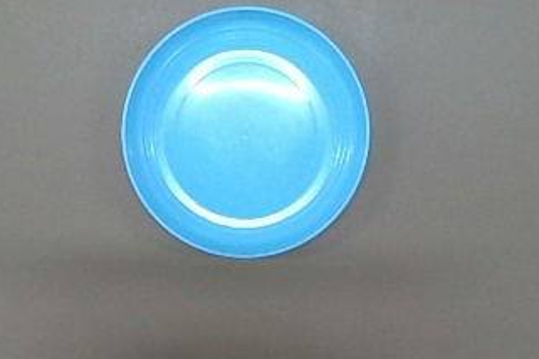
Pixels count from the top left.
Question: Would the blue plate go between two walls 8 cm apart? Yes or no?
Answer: No

